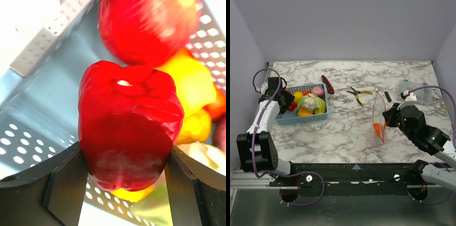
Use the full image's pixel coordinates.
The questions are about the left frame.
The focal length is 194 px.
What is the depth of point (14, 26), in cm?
18.2
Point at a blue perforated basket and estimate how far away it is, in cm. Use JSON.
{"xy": [29, 133], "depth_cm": 19.7}
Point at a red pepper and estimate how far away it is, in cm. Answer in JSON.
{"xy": [129, 123], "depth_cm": 10.0}
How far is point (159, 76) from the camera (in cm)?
12.1
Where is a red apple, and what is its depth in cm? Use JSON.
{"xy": [148, 22], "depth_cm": 14.8}
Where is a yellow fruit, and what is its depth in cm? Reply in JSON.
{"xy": [192, 84], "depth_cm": 18.8}
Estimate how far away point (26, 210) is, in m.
0.062
